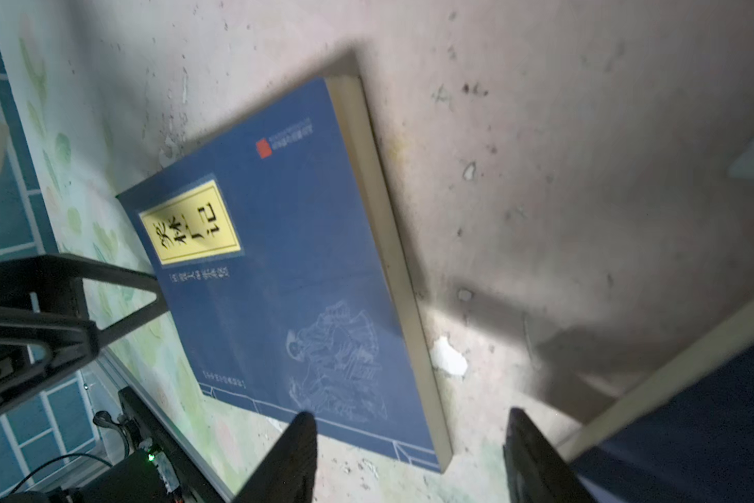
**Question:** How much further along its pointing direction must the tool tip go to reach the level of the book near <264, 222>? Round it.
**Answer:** It's 6 centimeters.

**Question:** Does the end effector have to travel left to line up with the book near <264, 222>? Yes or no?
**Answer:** yes

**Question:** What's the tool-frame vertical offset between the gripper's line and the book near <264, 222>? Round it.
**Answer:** Nudge it 3 centimeters up.

